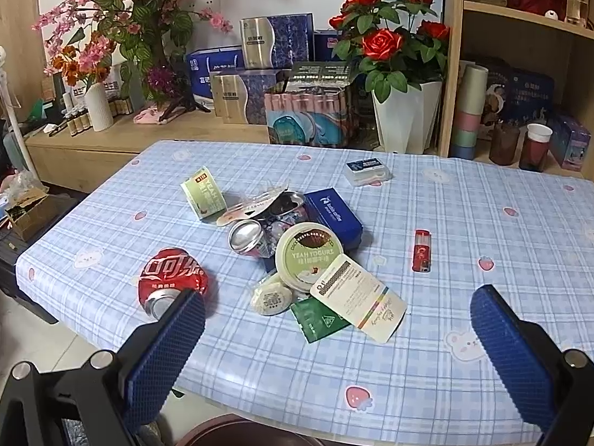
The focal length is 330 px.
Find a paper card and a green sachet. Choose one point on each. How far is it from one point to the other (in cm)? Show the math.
Paper card: pixel (357, 298), depth ≈ 38.4 cm
Green sachet: pixel (320, 319), depth ≈ 37.3 cm
Difference in the image plane ≈ 5.0 cm
Depth difference = 38.4 − 37.3 = 1.1 cm
Total distance = √(difference in the image plane² + depth difference²) = √(5.0² + 1.1²) = 5.1 cm
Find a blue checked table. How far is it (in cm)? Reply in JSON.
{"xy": [526, 231], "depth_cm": 51.0}
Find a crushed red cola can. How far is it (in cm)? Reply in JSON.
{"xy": [172, 279], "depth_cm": 38.1}
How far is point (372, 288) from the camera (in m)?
0.396
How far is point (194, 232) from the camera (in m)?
0.523
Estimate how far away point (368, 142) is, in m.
0.854
